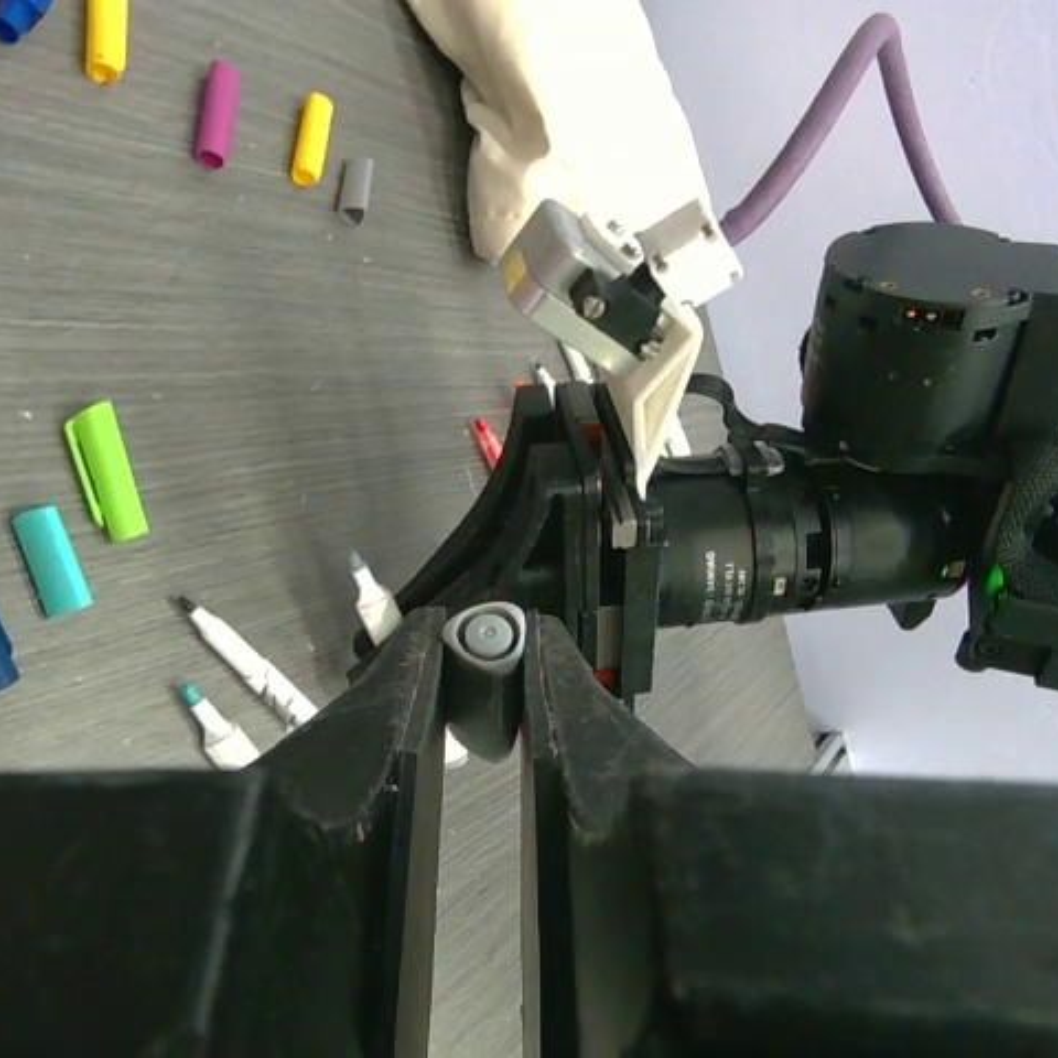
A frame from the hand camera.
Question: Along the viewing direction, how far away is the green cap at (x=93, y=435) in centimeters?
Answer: 25.4

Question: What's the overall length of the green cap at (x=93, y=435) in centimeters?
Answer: 4.0

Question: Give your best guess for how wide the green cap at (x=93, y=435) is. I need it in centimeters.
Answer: 1.5

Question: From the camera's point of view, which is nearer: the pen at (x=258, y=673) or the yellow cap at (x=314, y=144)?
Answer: pen

